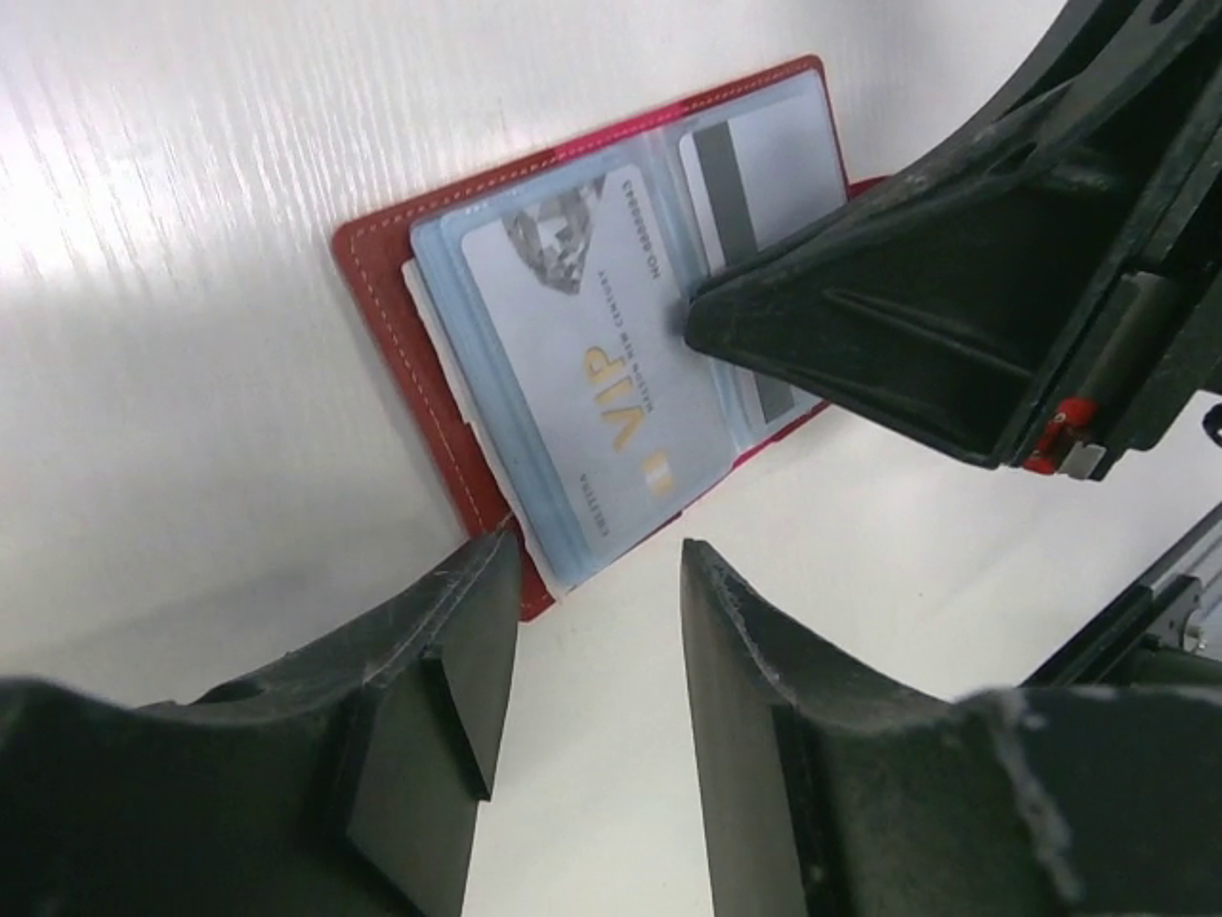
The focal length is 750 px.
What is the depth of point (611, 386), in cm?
19.4
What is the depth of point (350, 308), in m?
0.160
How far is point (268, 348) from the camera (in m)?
0.152
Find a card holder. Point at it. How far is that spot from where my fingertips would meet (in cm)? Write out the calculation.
Where the fingertips would meet: pixel (596, 547), depth ≈ 15.0 cm
Card holder: pixel (554, 268), depth ≈ 17.9 cm
Forward = object depth − fingertip depth = 17.9 − 15.0 = 2.9 cm
Right of the fingertips ≈ -1.1 cm
Down from the fingertips ≈ -6.4 cm
Distance = √(forward² + right² + down²) = √(2.9² + (-1.1)² + (-6.4)²) = 7.1 cm
